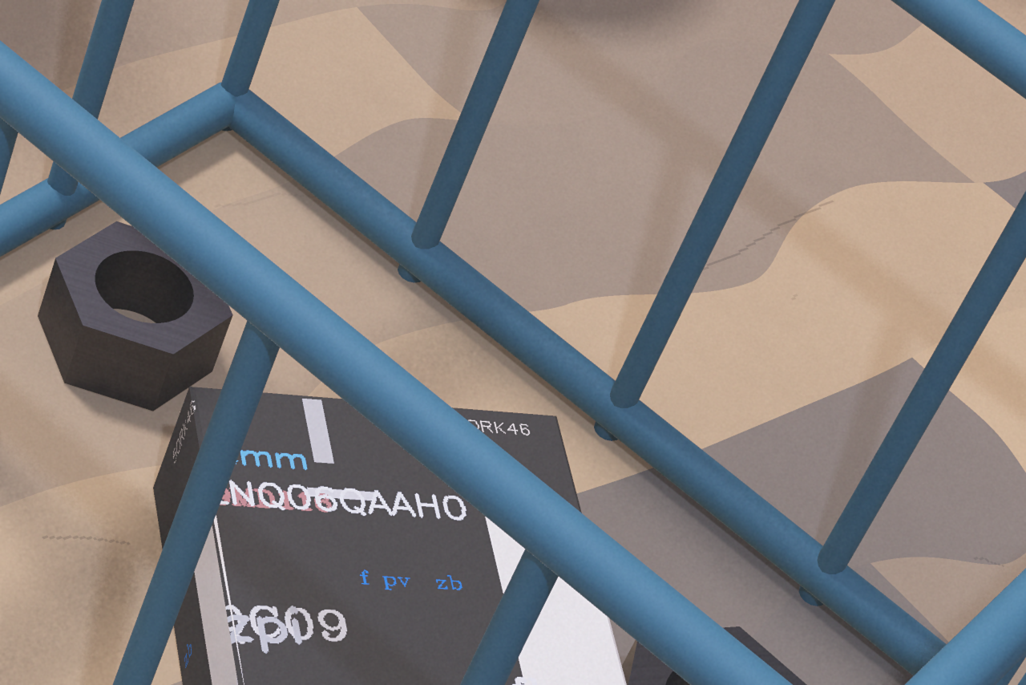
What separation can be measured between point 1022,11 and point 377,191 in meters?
0.222

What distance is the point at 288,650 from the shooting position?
0.599m

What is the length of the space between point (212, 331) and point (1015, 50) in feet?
0.562

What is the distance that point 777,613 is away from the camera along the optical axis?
2.259 feet

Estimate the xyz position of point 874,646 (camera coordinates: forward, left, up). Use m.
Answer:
(0.691, -0.074, -0.062)

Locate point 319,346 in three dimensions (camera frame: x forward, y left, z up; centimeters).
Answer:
(49.7, 2.9, -0.1)

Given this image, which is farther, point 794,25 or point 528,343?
point 528,343

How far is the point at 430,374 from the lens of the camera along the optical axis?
2.316ft

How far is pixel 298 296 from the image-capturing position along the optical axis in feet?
1.643

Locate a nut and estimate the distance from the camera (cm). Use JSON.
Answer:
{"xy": [123, 342], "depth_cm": 66.1}

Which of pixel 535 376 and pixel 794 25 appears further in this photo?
pixel 535 376

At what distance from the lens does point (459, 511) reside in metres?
0.637

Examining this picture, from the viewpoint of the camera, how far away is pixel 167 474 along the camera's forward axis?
2.126 feet

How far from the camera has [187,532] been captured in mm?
535

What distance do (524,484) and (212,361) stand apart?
205mm

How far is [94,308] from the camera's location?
0.664 m

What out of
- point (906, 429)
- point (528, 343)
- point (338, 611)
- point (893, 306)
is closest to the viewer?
point (338, 611)

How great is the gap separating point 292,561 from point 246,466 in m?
0.023
